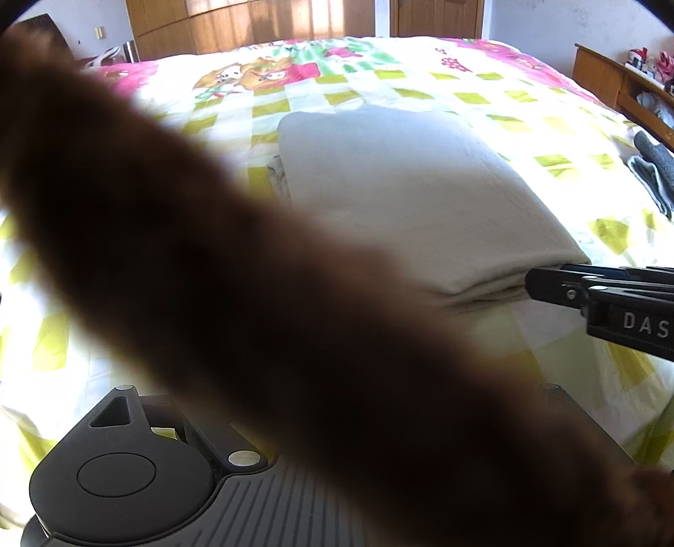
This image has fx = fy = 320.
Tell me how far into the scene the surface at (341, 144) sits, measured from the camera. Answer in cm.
Roughly 24.0 centimeters from the viewpoint.
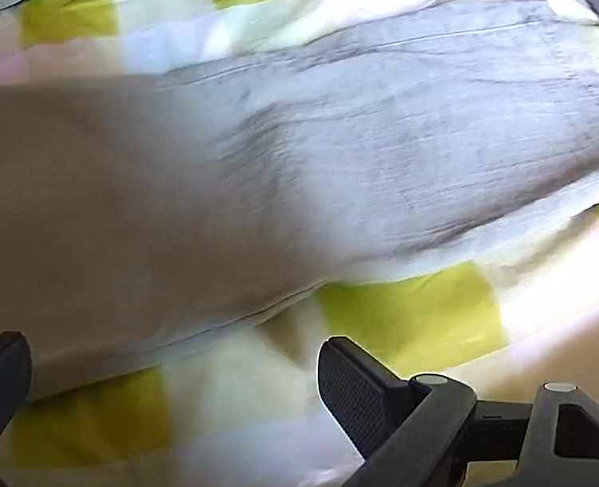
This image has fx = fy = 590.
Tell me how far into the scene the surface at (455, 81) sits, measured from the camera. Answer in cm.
Roughly 26.3 centimeters from the viewpoint.
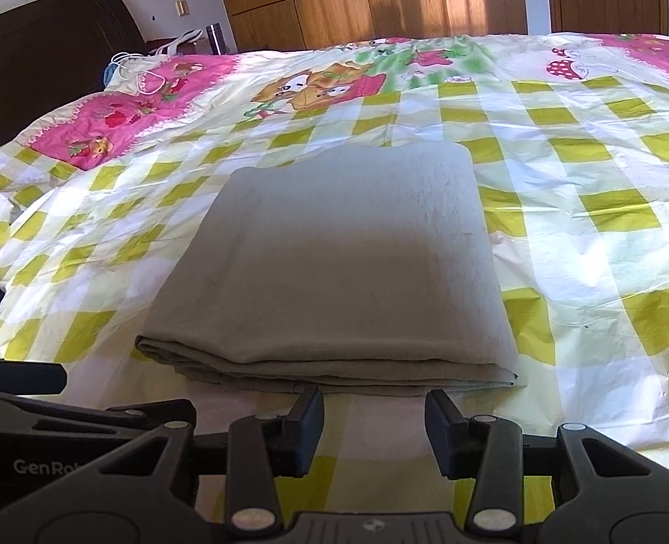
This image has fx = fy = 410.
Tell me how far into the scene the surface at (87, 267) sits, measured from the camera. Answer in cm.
Roughly 39.1 centimeters from the viewpoint.
